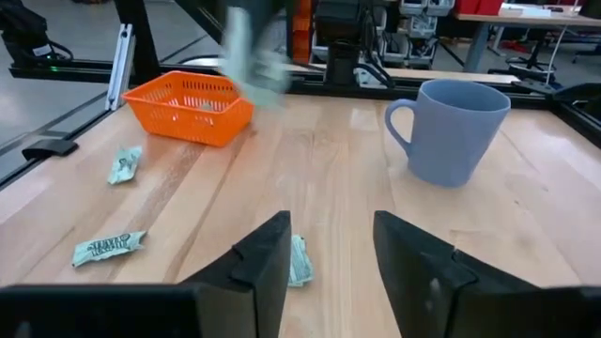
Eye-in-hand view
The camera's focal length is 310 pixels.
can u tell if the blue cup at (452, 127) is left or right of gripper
Right.
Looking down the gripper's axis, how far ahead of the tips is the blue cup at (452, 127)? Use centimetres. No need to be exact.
20 centimetres forward.
